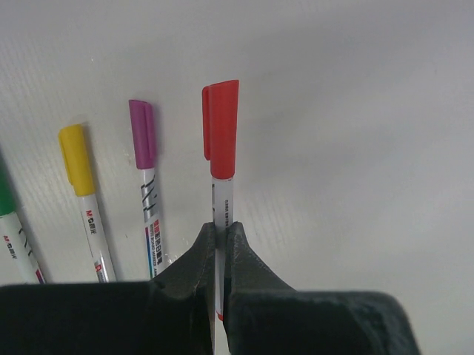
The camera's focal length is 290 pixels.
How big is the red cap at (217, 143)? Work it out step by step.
Actual size ≈ 3.9 cm
Endpoints: (216, 177), (220, 83)
Size in the image = √((220 − 216)² + (177 − 83)²) = 94 px
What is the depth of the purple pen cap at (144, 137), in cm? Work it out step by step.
Actual size ≈ 4.0 cm
Endpoints: (140, 101), (148, 168)
Size in the image = √((148 − 140)² + (168 − 101)²) = 67 px
Distance from the camera = focal length × actual size ÷ size in the image = 290 × 4.0 ÷ 67 = 17.3 cm
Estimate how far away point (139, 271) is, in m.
0.194
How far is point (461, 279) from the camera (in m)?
0.256
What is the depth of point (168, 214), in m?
0.191
